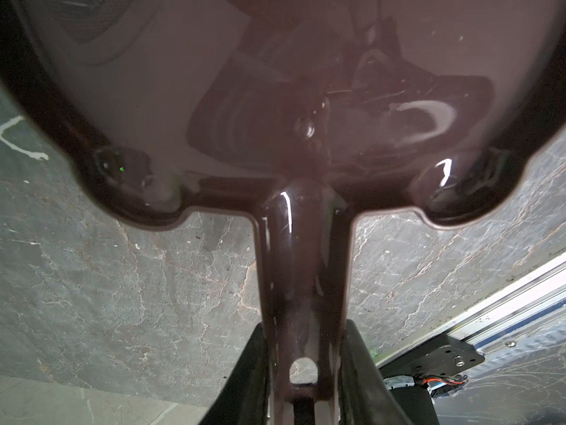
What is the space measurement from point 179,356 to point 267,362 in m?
0.26

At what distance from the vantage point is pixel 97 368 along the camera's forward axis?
1.015 ft

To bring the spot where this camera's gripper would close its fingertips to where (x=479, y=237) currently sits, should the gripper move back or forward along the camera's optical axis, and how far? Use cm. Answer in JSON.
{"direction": "forward", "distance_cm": 5.9}

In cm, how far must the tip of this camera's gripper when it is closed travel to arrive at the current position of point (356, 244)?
8.6

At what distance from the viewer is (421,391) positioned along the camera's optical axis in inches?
10.33

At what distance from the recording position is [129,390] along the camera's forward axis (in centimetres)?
35.2

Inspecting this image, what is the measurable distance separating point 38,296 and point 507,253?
0.38 m

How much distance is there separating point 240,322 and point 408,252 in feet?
0.53

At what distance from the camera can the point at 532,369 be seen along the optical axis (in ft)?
0.89

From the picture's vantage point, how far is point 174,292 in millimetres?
209

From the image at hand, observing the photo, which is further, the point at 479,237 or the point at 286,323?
the point at 479,237

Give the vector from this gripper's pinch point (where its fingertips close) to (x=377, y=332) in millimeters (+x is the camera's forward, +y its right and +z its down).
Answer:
(141, 88, 66)

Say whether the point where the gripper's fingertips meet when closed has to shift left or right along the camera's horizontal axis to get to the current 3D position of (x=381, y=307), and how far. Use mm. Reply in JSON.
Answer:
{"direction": "right", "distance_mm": 81}

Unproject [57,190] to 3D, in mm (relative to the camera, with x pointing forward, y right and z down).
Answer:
(152, -131, -13)

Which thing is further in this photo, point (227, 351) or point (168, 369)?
point (168, 369)

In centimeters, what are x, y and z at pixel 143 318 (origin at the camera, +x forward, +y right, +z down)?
(23.7, -12.7, 9.1)

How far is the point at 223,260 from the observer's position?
0.18 metres

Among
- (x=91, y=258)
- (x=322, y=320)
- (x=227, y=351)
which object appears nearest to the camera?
(x=322, y=320)

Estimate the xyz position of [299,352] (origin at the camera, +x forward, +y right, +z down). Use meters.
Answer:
(0.076, 0.006, 0.041)

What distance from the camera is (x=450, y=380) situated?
0.28 m

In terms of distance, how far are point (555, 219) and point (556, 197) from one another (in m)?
0.02

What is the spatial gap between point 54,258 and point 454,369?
15.28 inches

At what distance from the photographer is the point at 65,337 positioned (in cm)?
26.5

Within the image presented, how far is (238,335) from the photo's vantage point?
0.25m

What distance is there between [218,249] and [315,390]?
127 mm

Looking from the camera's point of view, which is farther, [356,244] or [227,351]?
[227,351]

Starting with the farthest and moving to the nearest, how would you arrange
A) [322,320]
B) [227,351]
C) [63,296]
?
[227,351] > [63,296] > [322,320]
